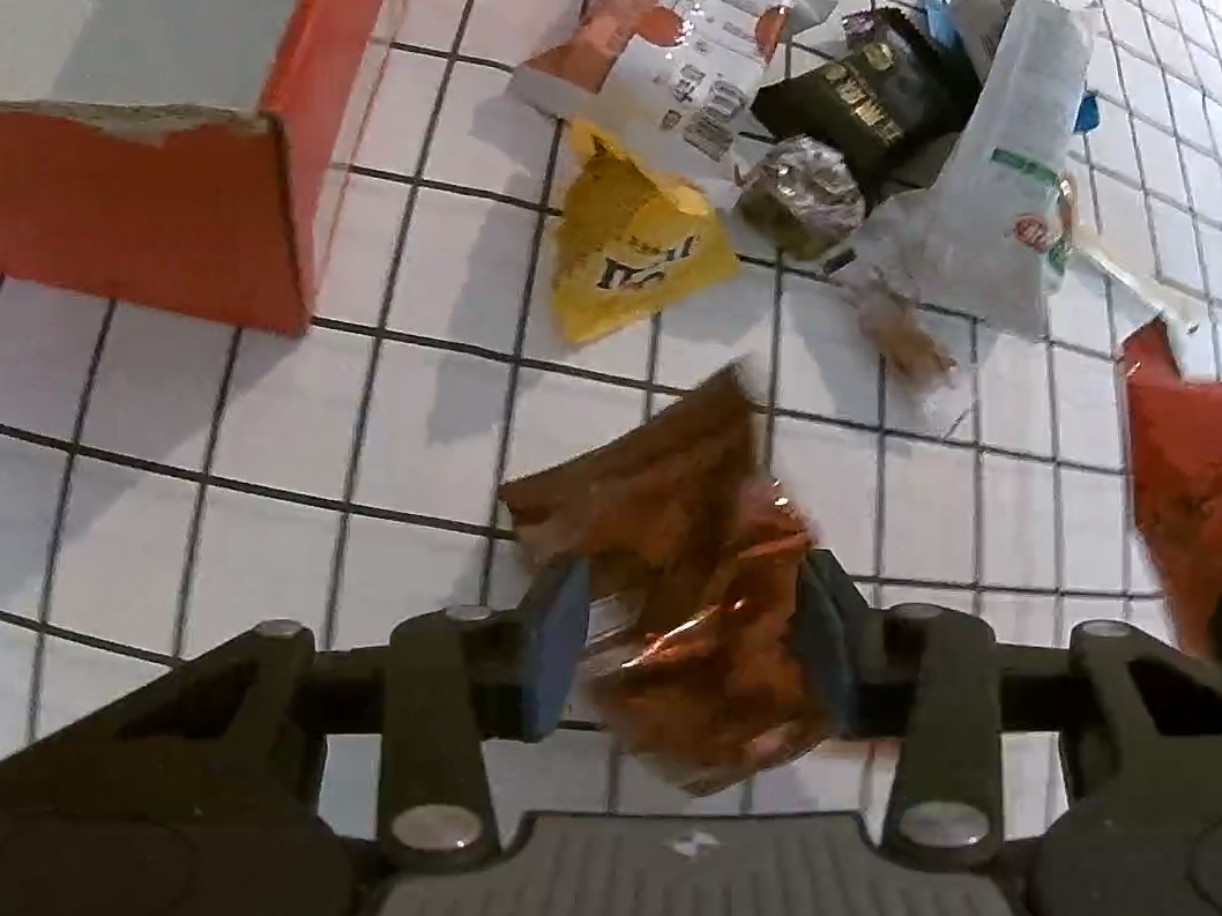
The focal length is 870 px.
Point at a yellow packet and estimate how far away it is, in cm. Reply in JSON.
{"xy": [632, 259], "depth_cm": 21.7}
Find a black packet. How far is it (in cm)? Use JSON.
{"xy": [862, 91], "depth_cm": 27.3}
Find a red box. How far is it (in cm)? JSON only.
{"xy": [123, 210], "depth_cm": 13.9}
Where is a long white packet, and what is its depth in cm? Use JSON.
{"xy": [1001, 174], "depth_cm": 24.7}
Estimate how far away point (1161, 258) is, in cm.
34.7
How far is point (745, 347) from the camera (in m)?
0.255
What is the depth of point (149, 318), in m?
0.193
